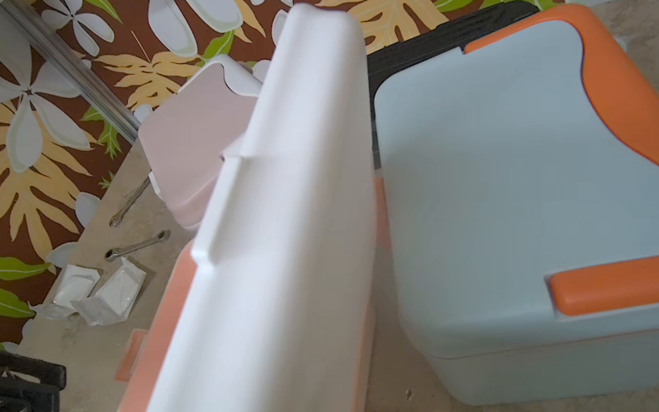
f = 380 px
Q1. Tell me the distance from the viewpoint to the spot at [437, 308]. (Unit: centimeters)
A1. 19.7 cm

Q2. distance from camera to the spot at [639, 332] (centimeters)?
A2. 18.1 cm

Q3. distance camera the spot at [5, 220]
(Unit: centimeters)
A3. 66.5 cm

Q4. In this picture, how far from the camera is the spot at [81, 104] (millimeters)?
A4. 826 mm

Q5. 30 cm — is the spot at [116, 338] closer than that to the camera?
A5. no

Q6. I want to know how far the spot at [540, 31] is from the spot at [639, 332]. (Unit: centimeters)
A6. 19.2 cm

